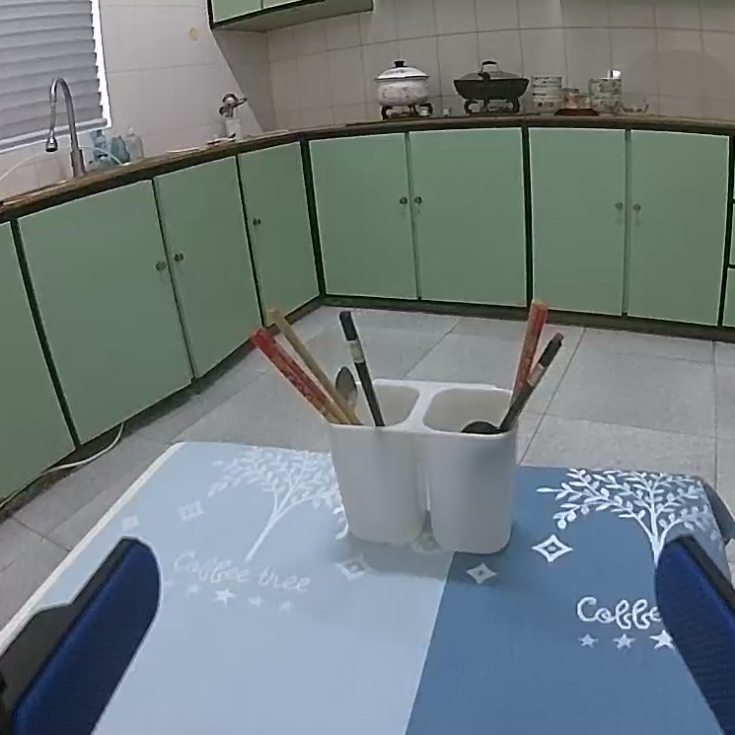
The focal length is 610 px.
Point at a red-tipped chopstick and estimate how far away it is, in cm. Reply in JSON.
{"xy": [315, 396], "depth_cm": 45.2}
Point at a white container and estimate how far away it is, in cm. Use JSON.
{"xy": [468, 472], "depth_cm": 45.3}
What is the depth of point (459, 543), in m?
0.493
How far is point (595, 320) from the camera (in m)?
2.233
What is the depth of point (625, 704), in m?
0.340
